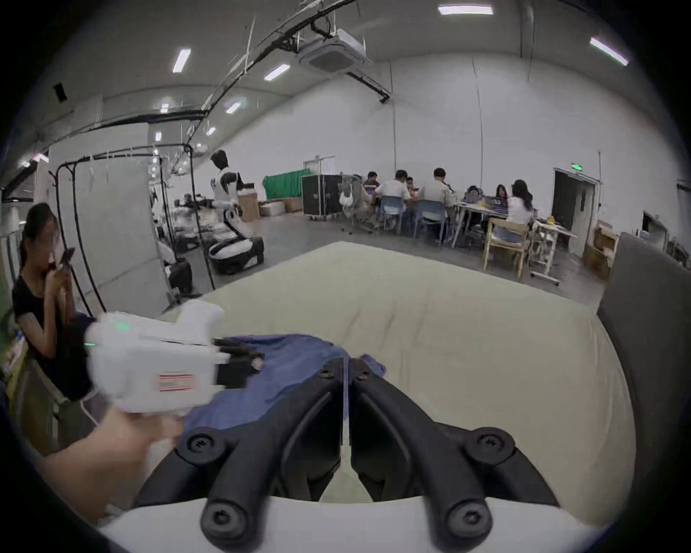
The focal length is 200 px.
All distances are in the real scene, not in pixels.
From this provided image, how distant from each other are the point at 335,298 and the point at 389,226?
11.489 feet

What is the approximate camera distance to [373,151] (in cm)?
584.0

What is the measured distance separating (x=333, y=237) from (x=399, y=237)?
127.5 cm

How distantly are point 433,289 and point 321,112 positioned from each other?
8.505 meters

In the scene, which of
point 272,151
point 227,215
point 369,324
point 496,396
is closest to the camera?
point 496,396

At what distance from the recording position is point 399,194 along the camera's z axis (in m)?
3.307

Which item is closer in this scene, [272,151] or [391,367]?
[391,367]

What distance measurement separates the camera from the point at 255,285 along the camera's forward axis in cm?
100.3

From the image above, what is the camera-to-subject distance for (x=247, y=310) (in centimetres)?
79.5

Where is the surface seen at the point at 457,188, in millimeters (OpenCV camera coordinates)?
(3113, -2437, 4782)

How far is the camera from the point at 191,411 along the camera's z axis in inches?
13.95

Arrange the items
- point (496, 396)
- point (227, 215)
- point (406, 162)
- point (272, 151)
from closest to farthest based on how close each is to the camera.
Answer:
point (496, 396)
point (227, 215)
point (406, 162)
point (272, 151)

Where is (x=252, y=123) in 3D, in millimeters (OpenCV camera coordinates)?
(-4292, -7129, 7119)

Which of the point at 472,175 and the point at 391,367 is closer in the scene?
the point at 391,367

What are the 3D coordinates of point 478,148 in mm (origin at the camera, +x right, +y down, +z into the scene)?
(3508, -3393, 3963)

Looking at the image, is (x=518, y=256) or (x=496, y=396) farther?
(x=518, y=256)

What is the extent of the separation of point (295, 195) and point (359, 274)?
8056mm

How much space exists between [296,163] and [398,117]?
4897 mm

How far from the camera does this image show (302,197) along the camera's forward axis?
18.073 ft

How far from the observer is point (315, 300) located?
862 millimetres

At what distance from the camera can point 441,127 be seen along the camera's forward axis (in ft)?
14.140

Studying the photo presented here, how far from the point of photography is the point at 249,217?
6467mm

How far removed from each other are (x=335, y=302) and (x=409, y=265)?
22.75 inches
